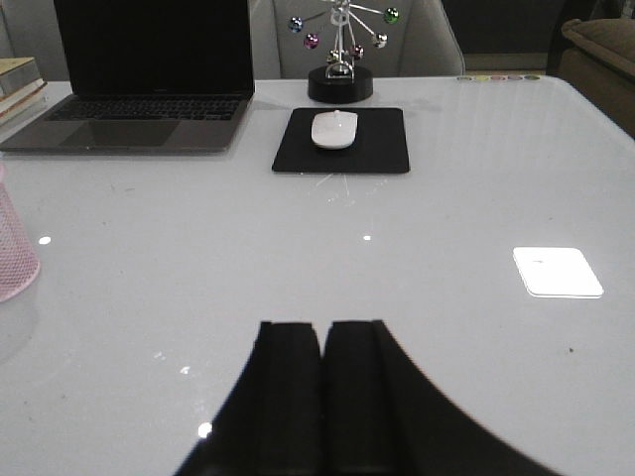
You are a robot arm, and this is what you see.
[INFO] point (59, 118) or point (15, 447) farther away: point (59, 118)
[INFO] larger camera distance point (510, 157) or point (366, 249): point (510, 157)
[INFO] point (15, 447) to point (510, 157) straight line: 55.6 centimeters
[INFO] far object point (339, 161) vs point (196, 68): point (196, 68)
